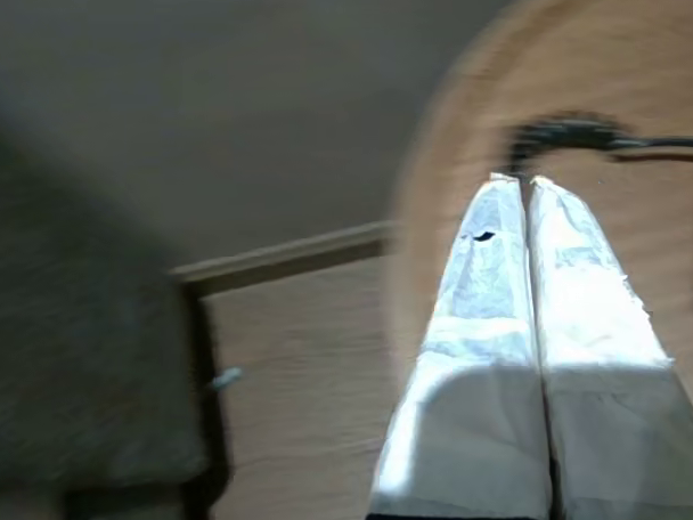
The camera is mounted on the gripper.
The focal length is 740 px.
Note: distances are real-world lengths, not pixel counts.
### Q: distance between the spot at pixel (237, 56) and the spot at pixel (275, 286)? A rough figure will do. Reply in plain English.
Straight-line distance, the spot at pixel (237, 56) to the spot at pixel (275, 286): 20 in.

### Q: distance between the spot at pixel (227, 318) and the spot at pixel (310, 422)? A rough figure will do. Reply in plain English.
Straight-line distance, the spot at pixel (227, 318) to the spot at pixel (310, 422): 8 in.

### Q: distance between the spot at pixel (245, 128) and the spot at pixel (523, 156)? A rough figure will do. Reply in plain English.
Straight-line distance, the spot at pixel (245, 128) to the spot at pixel (523, 156): 15 in.

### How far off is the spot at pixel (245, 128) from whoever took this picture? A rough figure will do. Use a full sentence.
The spot at pixel (245, 128) sits 27 in from the camera.

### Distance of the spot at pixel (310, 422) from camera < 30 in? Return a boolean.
False

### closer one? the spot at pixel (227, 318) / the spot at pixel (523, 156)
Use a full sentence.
When the spot at pixel (227, 318) and the spot at pixel (523, 156) are compared by distance to the camera, the closer is the spot at pixel (523, 156).

